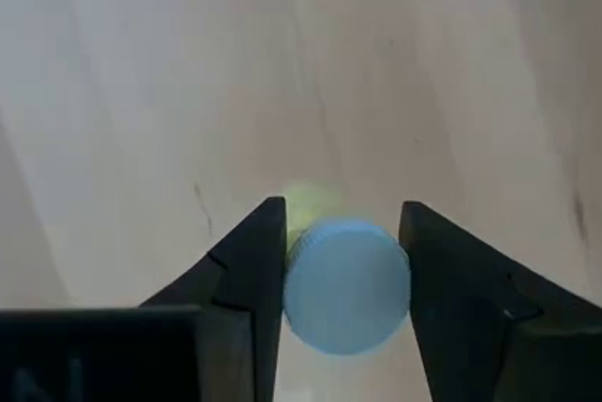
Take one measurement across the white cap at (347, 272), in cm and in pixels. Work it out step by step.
True span ≈ 2.6 cm
Edge pixels: (347, 218), (347, 354)
Span in the image = 354 − 218 = 136 px
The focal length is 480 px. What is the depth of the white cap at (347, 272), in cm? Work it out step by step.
Distance from the camera = focal length × true span ÷ span in the image = 480 × 2.6 ÷ 136 = 9.2 cm
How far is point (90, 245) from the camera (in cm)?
21.9
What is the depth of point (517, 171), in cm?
21.9
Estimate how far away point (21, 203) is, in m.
0.217
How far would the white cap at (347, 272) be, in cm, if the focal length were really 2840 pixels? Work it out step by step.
Distance from the camera = focal length × true span ÷ span in the image = 2840 × 2.6 ÷ 136 = 54.3 cm
